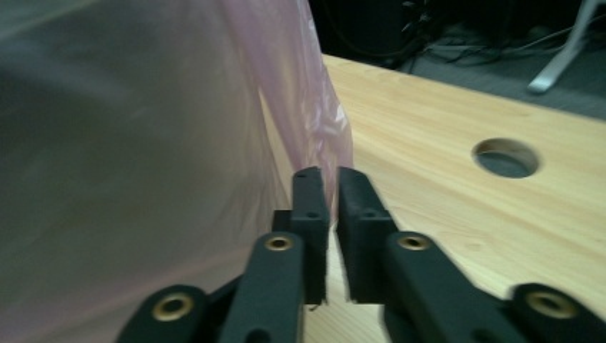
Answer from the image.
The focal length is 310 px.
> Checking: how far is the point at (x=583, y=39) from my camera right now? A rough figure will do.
1.4 meters
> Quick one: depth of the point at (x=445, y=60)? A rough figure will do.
1.6 meters
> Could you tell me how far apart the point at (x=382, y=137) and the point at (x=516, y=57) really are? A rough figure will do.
1.6 meters
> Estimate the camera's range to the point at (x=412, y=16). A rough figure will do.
1.5 meters
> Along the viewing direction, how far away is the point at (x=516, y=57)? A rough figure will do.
1.5 meters
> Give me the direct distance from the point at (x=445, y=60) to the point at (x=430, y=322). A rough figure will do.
1.8 meters
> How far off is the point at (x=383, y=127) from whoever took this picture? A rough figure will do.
0.3 meters
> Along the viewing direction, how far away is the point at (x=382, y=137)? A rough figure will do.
0.3 meters
